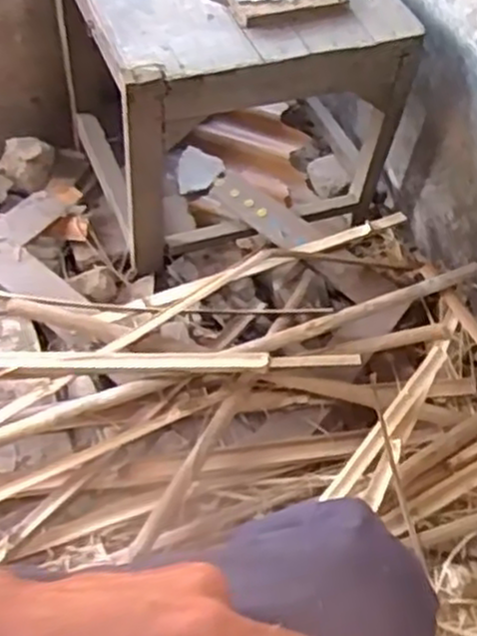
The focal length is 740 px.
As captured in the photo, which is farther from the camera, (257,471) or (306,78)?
(257,471)

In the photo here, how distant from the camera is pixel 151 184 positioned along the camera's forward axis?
1.082 m

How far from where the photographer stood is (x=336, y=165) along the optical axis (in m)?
1.351

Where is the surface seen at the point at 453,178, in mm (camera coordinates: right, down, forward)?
(335, -217, 1105)

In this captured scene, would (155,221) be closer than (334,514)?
No

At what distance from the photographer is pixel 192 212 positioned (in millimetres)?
1329

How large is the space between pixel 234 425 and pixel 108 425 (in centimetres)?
17.5

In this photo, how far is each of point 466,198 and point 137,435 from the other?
591 millimetres

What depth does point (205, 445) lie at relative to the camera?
3.455 feet

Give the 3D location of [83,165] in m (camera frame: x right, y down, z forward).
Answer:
(-0.278, -0.279, 1.336)

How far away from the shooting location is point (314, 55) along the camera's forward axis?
91.7 cm

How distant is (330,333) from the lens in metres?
1.124

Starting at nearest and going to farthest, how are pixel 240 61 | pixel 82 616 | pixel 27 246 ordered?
1. pixel 82 616
2. pixel 240 61
3. pixel 27 246

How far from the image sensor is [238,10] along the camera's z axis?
3.130 feet

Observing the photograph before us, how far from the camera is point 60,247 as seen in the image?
1.232 meters

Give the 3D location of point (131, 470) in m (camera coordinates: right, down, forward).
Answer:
(-0.137, 0.194, 1.023)

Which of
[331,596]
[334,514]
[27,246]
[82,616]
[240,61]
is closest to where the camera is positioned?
[82,616]

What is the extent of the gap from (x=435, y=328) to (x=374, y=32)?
1.461ft

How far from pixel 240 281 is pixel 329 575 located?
2.587 ft

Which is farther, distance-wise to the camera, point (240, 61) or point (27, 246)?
point (27, 246)

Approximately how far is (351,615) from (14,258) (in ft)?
2.960

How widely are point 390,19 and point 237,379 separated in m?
0.552

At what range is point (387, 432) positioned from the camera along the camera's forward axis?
1013 millimetres
